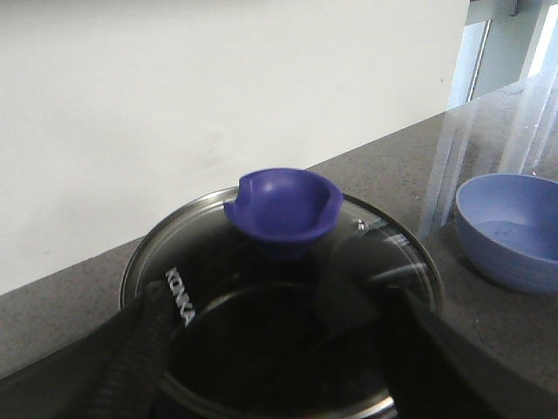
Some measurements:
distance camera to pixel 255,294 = 21.4cm.
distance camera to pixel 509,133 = 71.6cm.
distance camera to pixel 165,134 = 45.1cm.
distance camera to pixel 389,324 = 10.6cm.
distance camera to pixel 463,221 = 42.6cm.
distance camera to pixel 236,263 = 23.2cm.
